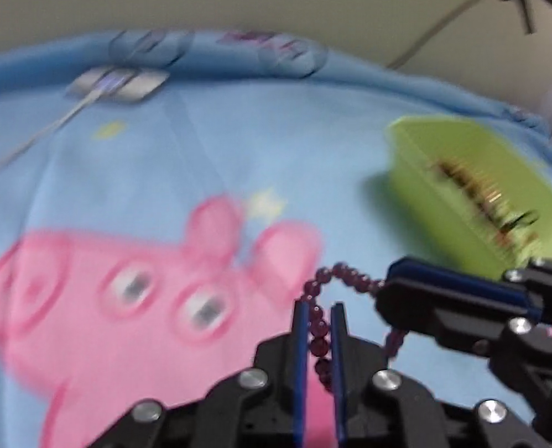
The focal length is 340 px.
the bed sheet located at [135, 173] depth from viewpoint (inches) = 9
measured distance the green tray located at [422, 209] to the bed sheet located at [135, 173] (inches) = 8
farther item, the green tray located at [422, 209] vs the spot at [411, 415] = green tray located at [422, 209]
